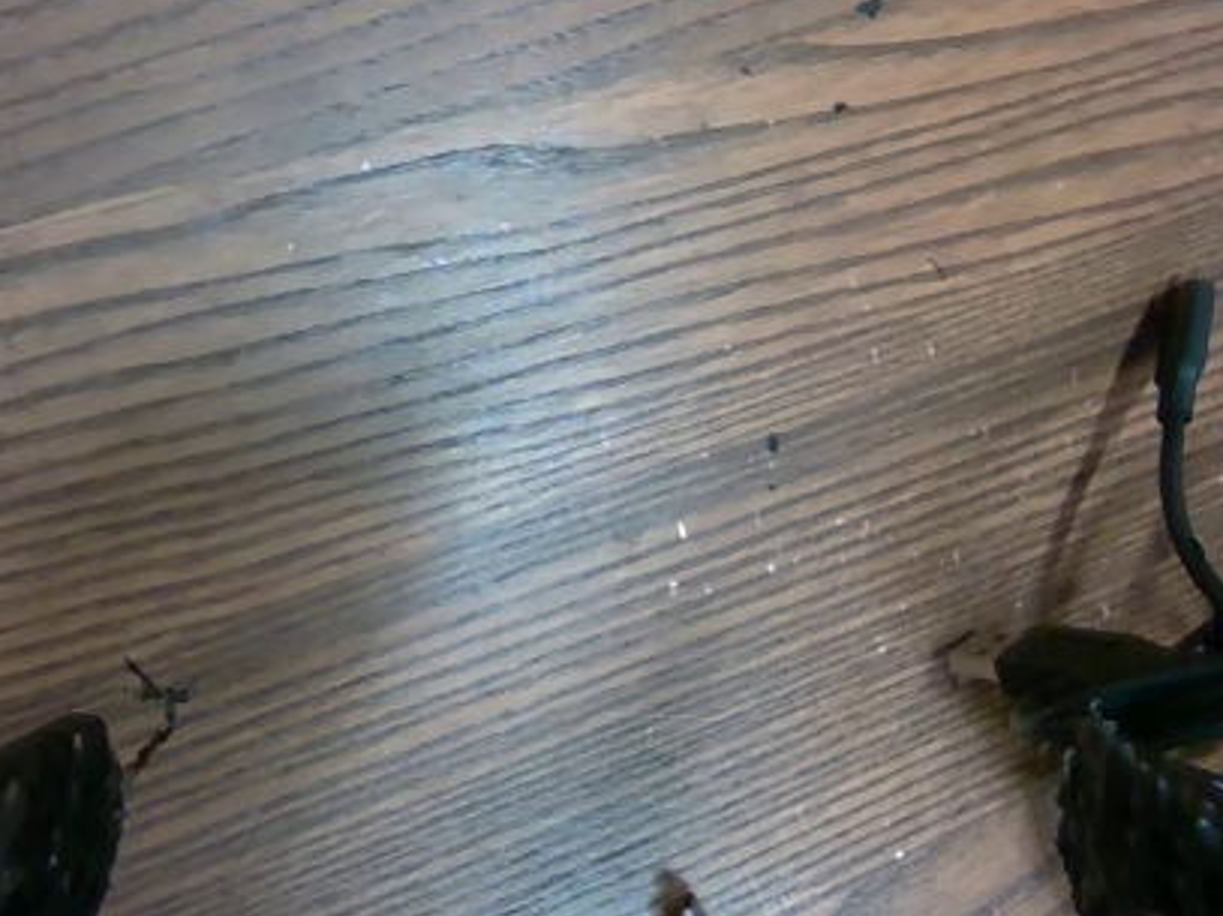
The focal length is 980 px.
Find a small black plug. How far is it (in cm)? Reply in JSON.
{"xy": [1191, 292], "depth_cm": 21.0}
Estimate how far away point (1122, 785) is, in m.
0.085
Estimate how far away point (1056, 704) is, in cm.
17.1
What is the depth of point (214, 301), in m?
0.165
